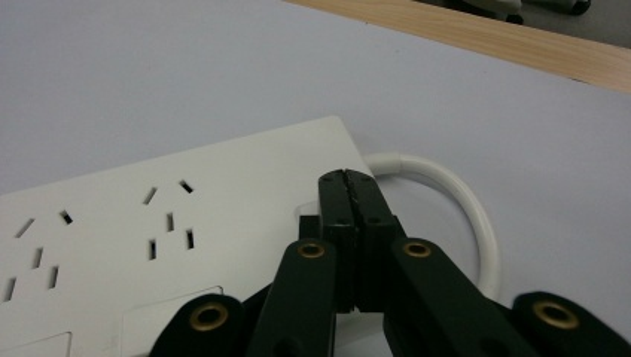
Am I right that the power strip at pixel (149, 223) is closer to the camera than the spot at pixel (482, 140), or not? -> yes
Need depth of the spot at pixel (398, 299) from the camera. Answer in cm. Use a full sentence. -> From the lens, the spot at pixel (398, 299) is about 6.8 cm away.
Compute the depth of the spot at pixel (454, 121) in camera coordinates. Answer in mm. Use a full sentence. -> Looking through the camera, the spot at pixel (454, 121) is about 176 mm away.
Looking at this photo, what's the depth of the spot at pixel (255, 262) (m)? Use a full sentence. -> From the viewpoint of this photo, the spot at pixel (255, 262) is 0.104 m away.
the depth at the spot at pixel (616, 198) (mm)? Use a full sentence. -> The camera is separated from the spot at pixel (616, 198) by 143 mm.
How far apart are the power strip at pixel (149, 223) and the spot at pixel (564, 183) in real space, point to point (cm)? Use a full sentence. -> Going straight from the power strip at pixel (149, 223) to the spot at pixel (564, 183) covers 17.9 cm.
